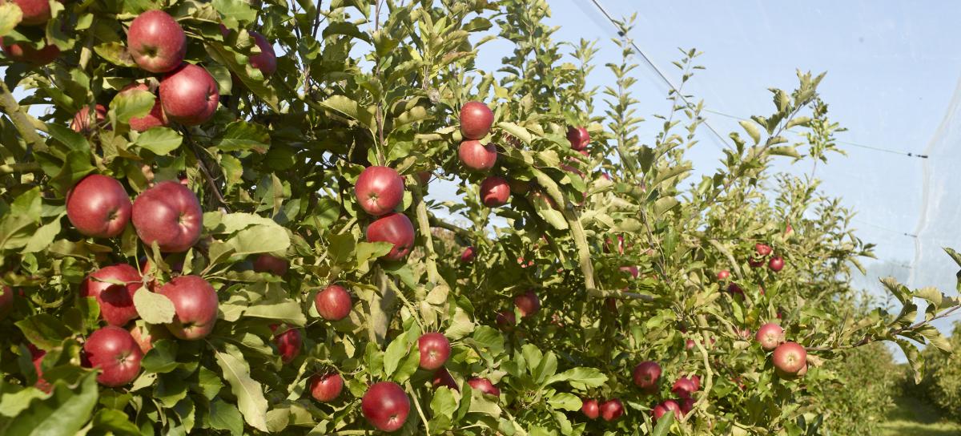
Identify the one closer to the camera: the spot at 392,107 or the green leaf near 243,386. the green leaf near 243,386
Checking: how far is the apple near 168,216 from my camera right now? 32.9 inches
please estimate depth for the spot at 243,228 36.7 inches
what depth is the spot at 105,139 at 33.3 inches
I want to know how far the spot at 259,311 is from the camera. 35.3 inches
